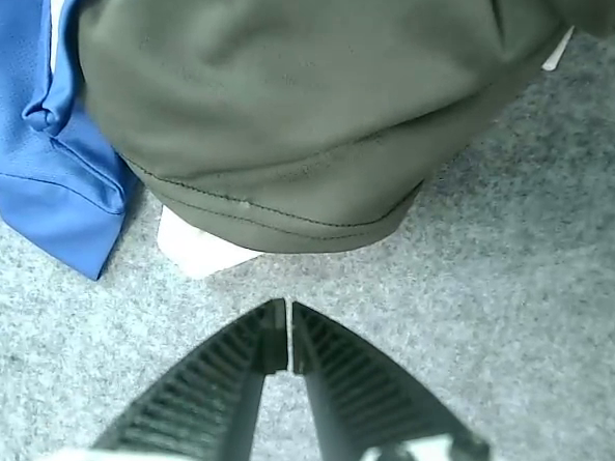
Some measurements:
Operator: Please report the distance between the lens and the spot at pixel 412,101. Use a full sentence.
Robot: The spot at pixel 412,101 has a depth from the camera of 14.0 centimeters.
Operator: is the spot at pixel 142,263 closer than 10 centimeters to the camera
Return a boolean.
Robot: false
Operator: Do you think the spot at pixel 73,407 or the spot at pixel 342,405 is closer to the camera? Use a full sentence.
Robot: Out of the spot at pixel 73,407 and the spot at pixel 342,405, closest to the camera is the spot at pixel 342,405.
Operator: Looking at this photo, what's the depth of the spot at pixel 30,92? Use a full sentence.
Robot: The depth of the spot at pixel 30,92 is 18.6 centimeters.
Operator: What's the depth to the spot at pixel 540,89? Use a full sentence.
Robot: As far as I can tell, the spot at pixel 540,89 is 16.7 centimeters from the camera.
